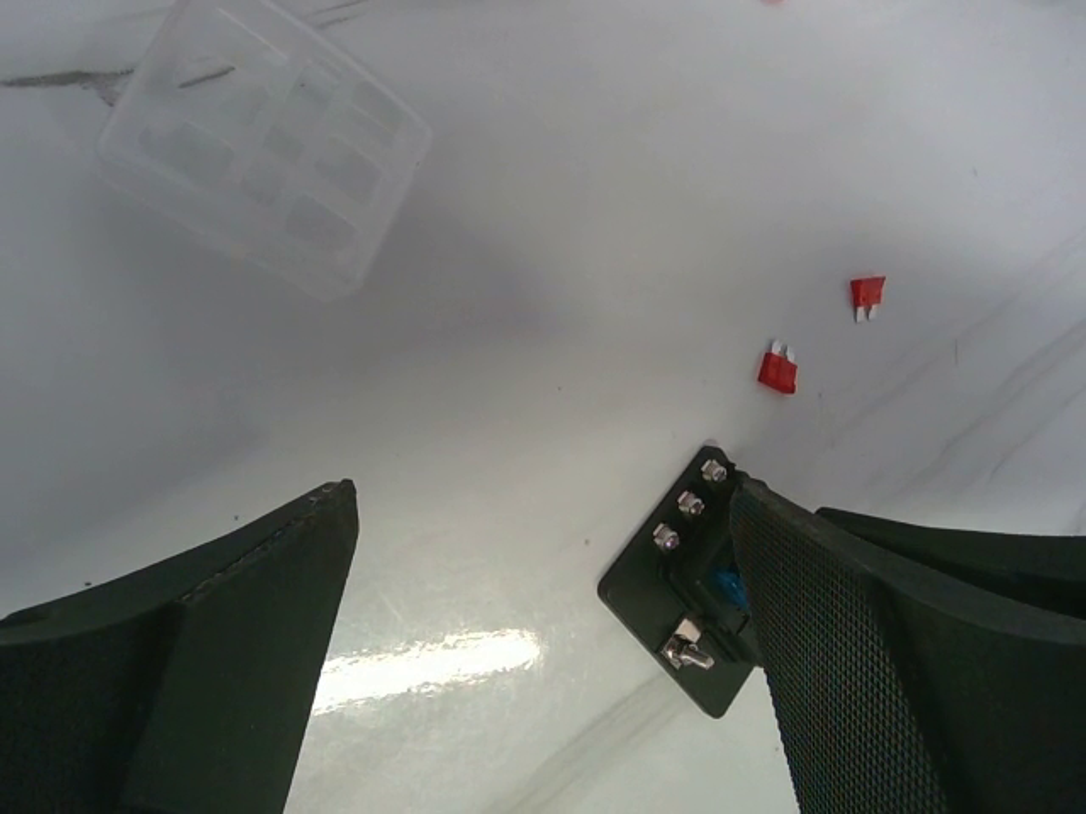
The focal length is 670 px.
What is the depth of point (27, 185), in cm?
13.8
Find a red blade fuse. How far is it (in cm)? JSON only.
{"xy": [778, 372], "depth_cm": 26.0}
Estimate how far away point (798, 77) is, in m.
0.259
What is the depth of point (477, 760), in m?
0.206
